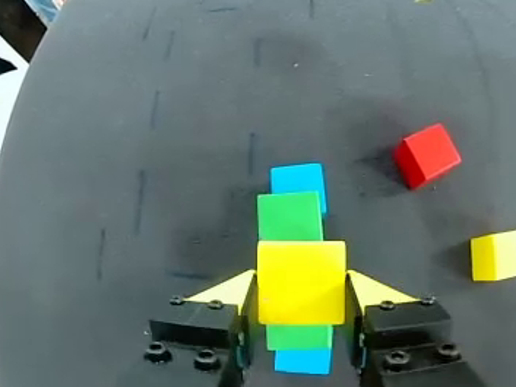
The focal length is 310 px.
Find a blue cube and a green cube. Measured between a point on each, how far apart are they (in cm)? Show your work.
Blue cube: at (297, 177), depth ≈ 17.7 cm
Green cube: at (288, 216), depth ≈ 14.1 cm
Difference across the image ≈ 1.7 cm
Depth difference = 17.7 - 14.1 = 3.6 cm
Distance = √(difference across the image² + depth difference²) = √(1.7² + 3.6²) = 4.0 cm
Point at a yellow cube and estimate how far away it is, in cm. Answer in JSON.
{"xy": [301, 275], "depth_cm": 10.1}
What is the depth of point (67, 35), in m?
0.27
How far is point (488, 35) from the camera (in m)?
0.25
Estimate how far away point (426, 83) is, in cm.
23.3
